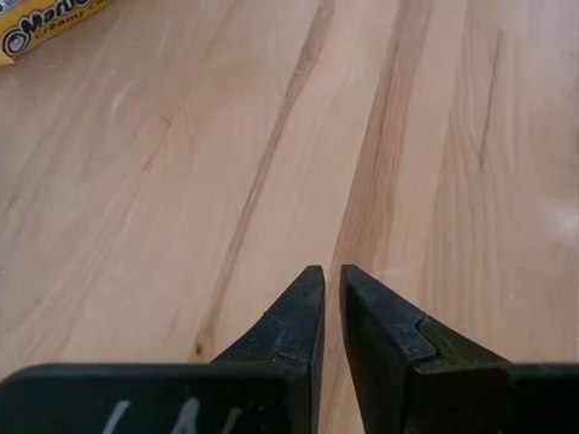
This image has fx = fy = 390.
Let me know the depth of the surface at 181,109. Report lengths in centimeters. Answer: 19.0
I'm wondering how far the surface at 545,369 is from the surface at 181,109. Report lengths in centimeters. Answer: 18.5
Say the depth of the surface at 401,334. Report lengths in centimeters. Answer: 6.6
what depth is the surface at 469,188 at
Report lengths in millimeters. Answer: 213
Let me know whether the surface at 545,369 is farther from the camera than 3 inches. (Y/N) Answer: N
